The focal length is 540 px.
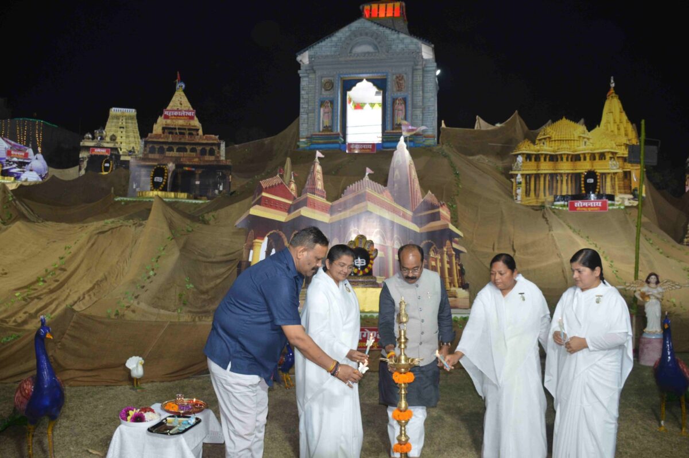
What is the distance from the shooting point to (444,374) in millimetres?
8742

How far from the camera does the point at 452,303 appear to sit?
423 inches

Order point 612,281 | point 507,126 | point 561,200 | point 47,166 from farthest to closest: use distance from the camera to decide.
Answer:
point 47,166 > point 507,126 > point 561,200 > point 612,281

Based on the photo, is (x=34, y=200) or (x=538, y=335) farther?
(x=34, y=200)

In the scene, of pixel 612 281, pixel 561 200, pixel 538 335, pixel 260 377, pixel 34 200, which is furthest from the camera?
pixel 34 200

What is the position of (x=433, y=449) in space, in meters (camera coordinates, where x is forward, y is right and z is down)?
(5.61, 0.93, 2.30)

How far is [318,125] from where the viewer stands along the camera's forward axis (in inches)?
843

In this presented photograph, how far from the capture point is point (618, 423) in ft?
20.8

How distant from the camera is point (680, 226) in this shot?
843 inches

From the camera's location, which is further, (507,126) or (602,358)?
(507,126)

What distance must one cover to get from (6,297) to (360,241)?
6.53 m

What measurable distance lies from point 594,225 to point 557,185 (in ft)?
6.98

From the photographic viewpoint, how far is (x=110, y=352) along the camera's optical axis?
26.0 feet

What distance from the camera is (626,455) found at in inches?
214

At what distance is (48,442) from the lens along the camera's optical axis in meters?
5.06

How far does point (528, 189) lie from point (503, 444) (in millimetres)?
13133

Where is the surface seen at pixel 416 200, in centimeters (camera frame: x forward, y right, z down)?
(1147, 154, -61)

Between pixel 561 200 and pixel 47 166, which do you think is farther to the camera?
pixel 47 166

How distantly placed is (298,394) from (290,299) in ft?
3.74

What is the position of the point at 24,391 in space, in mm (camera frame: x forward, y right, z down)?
(5000, -2989, 1517)

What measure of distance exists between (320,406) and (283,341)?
2.28ft

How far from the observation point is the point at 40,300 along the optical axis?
32.0 ft

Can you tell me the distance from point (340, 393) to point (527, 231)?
417 inches
